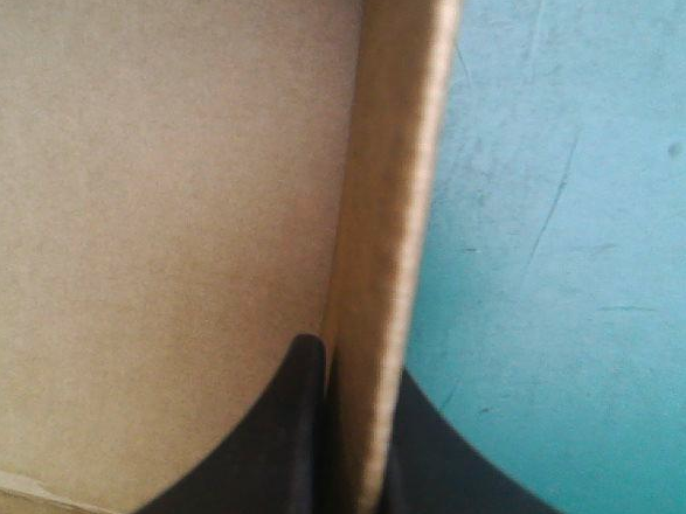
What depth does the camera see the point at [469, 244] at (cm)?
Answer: 20.1
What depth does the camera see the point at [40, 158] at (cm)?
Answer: 19.8
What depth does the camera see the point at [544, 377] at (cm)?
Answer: 20.5
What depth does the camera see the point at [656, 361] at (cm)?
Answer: 20.3
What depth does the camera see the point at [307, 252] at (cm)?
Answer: 19.0
